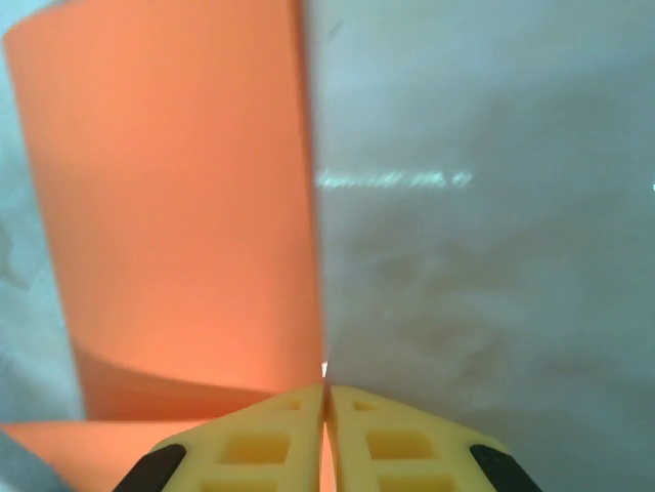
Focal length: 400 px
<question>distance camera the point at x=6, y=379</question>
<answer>Approximately 16.3 centimetres</answer>
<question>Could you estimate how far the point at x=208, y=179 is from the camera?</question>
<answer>Approximately 9.4 centimetres</answer>
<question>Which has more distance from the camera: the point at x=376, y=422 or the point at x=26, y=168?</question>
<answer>The point at x=26, y=168</answer>
